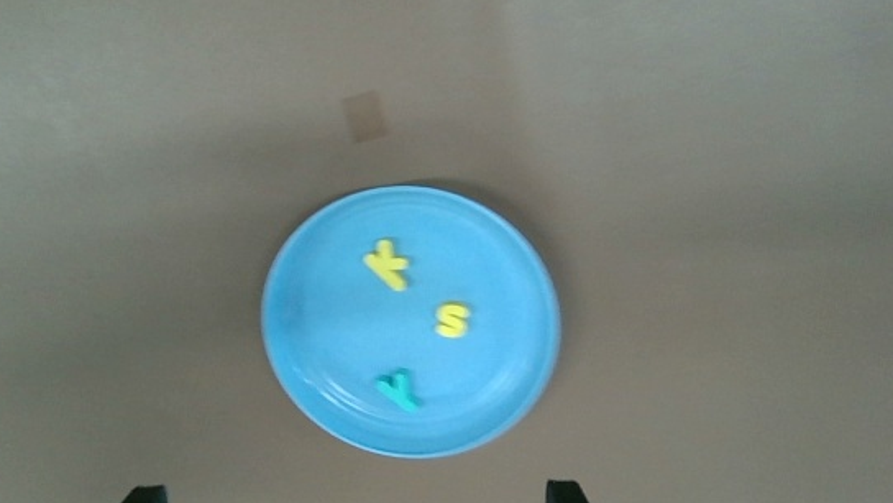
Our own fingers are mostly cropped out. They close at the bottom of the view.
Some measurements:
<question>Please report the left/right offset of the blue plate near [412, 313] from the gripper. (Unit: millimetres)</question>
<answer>18 millimetres to the right</answer>
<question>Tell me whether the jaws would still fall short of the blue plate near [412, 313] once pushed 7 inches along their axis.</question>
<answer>Yep</answer>
